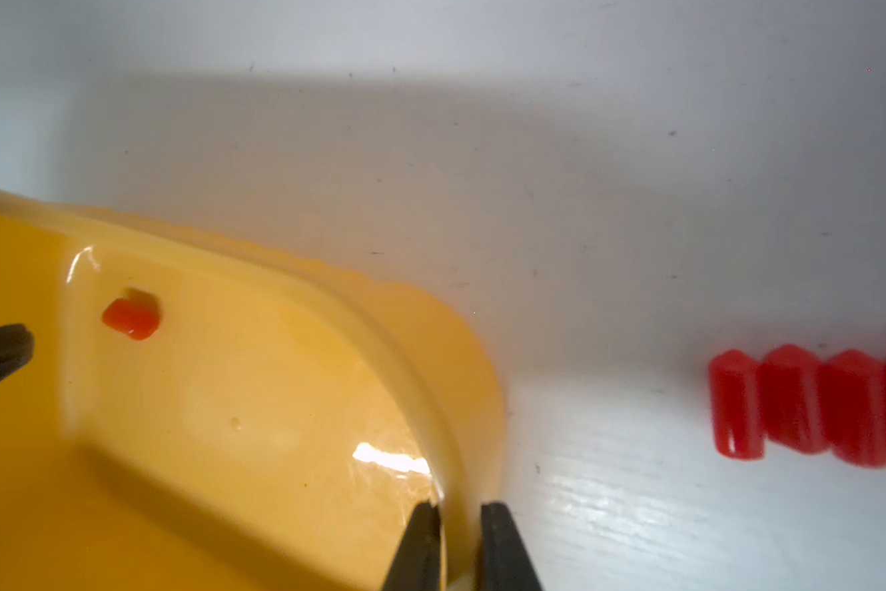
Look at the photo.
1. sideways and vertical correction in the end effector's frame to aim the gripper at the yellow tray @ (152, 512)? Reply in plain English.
The gripper should go 13.3 cm left and 8.9 cm down.
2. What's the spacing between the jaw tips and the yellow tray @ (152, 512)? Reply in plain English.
Distance from the fingertips to the yellow tray: 17.5 cm.
